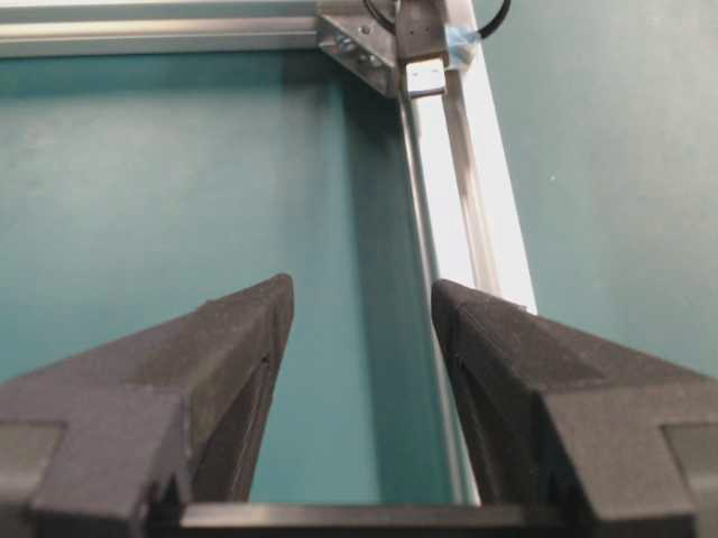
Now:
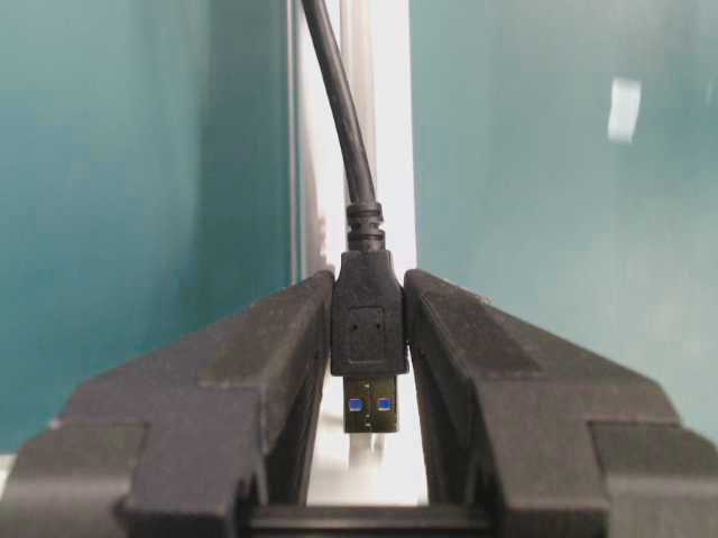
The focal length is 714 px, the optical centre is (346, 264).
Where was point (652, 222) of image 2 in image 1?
out of view
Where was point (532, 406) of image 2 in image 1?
on the gripper
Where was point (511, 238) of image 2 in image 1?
out of view
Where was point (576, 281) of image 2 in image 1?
out of view
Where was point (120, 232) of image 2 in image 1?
out of view
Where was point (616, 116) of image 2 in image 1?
out of view
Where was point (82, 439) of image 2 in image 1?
on the gripper
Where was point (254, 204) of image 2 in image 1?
out of view
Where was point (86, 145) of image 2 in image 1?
out of view
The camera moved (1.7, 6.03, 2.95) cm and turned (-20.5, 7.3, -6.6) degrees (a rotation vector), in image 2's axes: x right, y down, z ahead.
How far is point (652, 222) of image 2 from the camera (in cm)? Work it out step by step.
Match in image 1: out of view, so can't triangulate
Depth by eye ≈ 22.5 cm
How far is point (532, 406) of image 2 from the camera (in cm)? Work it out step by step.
Match in image 1: it moves with the camera, so can't triangulate
Depth by eye ≈ 7.5 cm
